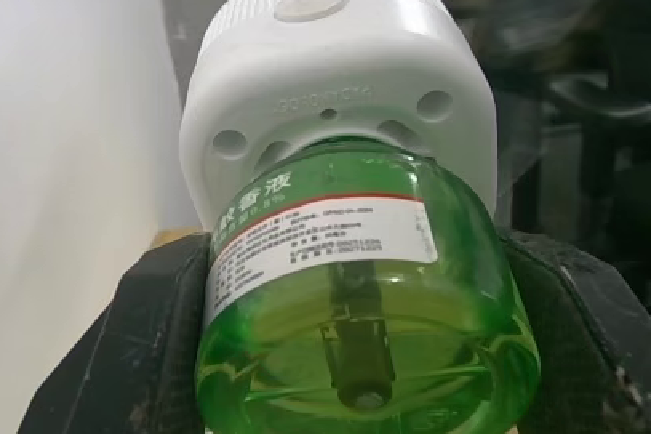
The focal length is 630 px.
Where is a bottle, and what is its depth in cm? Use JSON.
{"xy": [363, 324], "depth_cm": 6.7}
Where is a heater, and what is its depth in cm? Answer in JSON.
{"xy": [341, 79], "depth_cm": 9.3}
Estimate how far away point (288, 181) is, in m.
0.079
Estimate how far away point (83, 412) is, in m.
0.060
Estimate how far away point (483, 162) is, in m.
0.100
